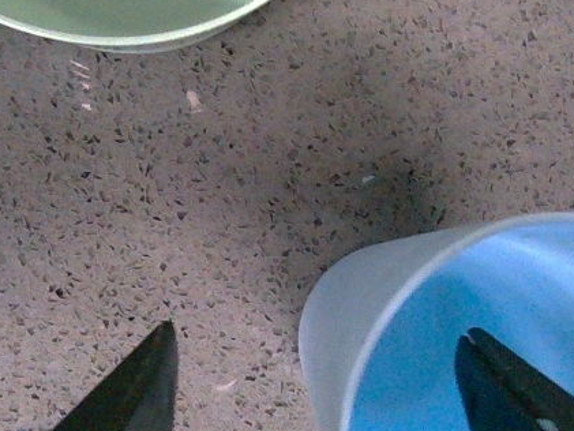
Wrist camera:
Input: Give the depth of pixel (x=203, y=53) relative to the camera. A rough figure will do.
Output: Roughly 17 centimeters from the viewpoint.
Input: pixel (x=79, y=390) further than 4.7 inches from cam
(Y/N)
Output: Y
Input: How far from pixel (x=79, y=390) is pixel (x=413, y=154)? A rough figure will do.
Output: Close to 13 centimeters.
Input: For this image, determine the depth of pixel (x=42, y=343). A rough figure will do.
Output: Roughly 15 centimeters.
